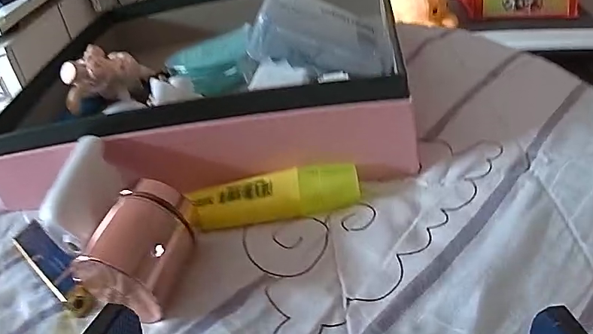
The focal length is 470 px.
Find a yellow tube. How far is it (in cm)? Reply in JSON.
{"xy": [281, 195], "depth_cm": 22.6}
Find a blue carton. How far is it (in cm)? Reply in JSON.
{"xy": [44, 255], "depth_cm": 21.2}
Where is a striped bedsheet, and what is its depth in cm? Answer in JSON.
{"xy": [454, 304], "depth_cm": 17.5}
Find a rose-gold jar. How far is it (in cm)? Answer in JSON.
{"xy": [142, 252], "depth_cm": 18.3}
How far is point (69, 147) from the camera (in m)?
0.23
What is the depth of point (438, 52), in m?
0.34
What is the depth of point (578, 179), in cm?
21.6
